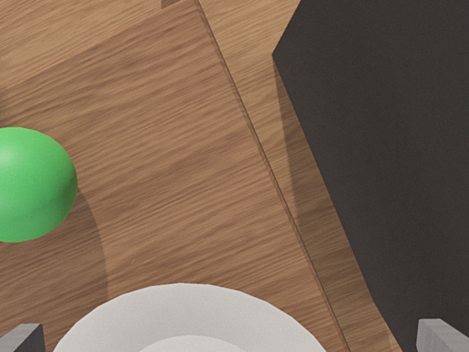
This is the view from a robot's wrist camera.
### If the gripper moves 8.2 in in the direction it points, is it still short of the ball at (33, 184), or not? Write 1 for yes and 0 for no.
0

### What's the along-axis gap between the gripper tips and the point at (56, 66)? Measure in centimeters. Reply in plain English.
Only counting the approach direction, the point at (56, 66) is forward of the fingertip plane by 13.6 cm.

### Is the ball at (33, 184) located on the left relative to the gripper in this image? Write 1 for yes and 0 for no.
1

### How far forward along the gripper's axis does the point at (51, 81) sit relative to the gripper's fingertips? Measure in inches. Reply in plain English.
The forward offset of the point at (51, 81) from the gripper's fingertips along the approach axis is 5.3 in.

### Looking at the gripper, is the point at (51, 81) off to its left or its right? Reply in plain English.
Relative to the gripper, the point at (51, 81) is on the left.

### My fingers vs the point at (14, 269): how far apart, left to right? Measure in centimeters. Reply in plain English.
The sideways correction needed to align the end effector with the point at (14, 269) is 12.9 cm to the left.

